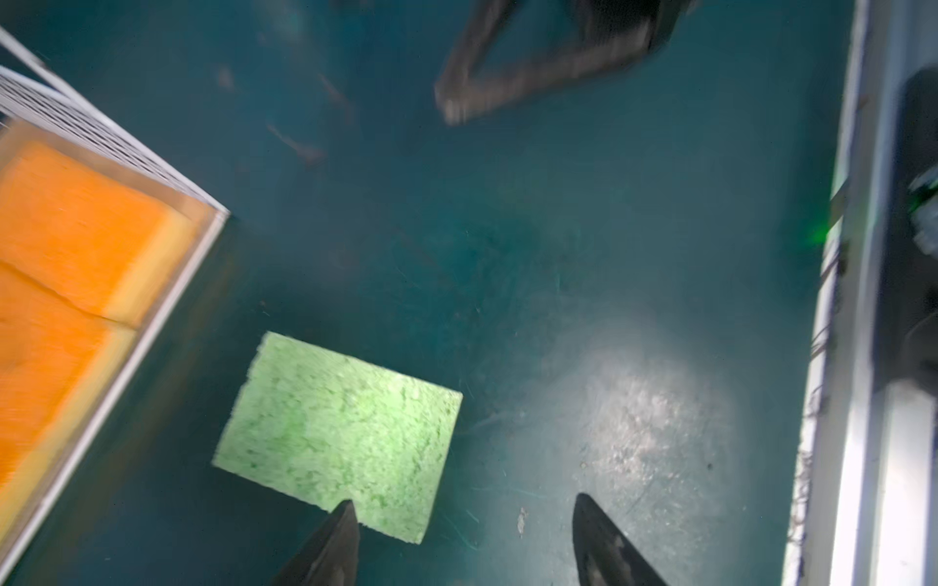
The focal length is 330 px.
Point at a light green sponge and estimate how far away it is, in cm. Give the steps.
Position in the image: (340, 436)
Endpoints: (235, 401), (442, 470)
Size in pixels = √((442 - 235)² + (470 - 401)²) = 218 px
Actual size ≈ 11.7 cm
Distance from the camera = focal length · actual size / size in pixels = 330 · 11.7 / 218 = 17.7 cm
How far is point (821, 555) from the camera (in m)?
0.16
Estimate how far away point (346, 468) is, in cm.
16.7
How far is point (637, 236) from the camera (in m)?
0.20
